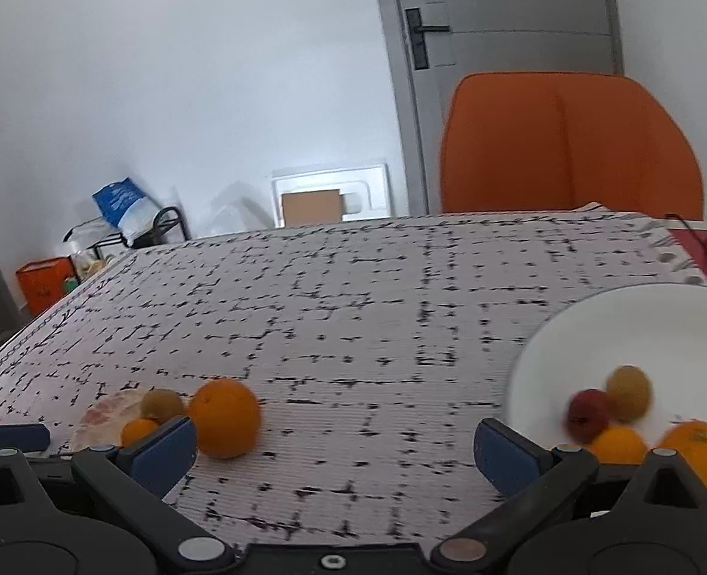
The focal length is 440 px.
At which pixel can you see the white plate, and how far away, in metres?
(678, 327), 0.209 metres

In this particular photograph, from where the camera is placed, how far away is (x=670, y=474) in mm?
68

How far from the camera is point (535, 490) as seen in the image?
7.1 centimetres

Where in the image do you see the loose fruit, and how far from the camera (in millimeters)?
[225,417], 205 millimeters

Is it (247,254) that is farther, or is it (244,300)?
(247,254)

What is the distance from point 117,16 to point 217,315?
191.7cm

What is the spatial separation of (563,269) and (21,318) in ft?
9.643

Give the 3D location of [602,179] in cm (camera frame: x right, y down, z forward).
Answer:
(42.3, -18.9, 65.9)

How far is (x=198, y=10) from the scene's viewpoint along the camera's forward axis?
1.465 meters

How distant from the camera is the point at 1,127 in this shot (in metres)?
1.796

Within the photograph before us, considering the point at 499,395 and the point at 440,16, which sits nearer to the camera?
the point at 499,395

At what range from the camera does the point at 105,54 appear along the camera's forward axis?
1584 mm

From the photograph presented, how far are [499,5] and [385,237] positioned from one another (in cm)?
136.4

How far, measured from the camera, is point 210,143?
1739mm

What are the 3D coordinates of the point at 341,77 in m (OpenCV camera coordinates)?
(-0.039, -0.782, 1.533)

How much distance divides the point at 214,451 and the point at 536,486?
0.177m

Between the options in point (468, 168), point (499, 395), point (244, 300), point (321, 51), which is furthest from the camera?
point (321, 51)

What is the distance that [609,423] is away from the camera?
0.170 meters

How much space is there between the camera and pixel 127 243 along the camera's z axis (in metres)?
1.859
